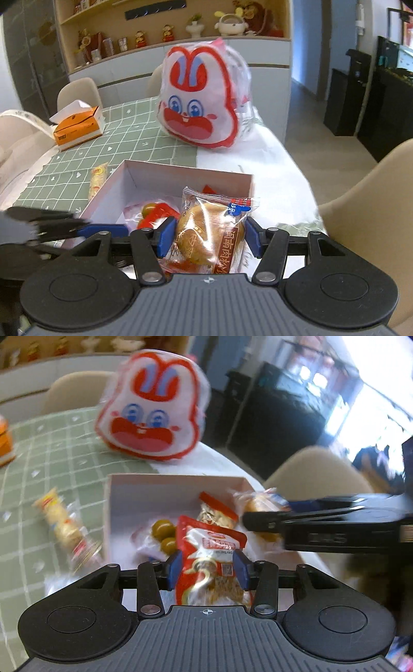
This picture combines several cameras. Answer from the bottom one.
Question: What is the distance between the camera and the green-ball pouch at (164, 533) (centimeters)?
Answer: 21.8 cm

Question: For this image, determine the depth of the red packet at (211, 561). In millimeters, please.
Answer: 139 mm

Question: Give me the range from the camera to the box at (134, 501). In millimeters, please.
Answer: 238 mm

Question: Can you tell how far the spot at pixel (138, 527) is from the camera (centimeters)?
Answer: 24.1 cm

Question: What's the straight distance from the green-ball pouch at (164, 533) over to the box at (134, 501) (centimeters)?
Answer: 6.2 cm

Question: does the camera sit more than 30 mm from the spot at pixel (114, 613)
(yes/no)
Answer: Yes

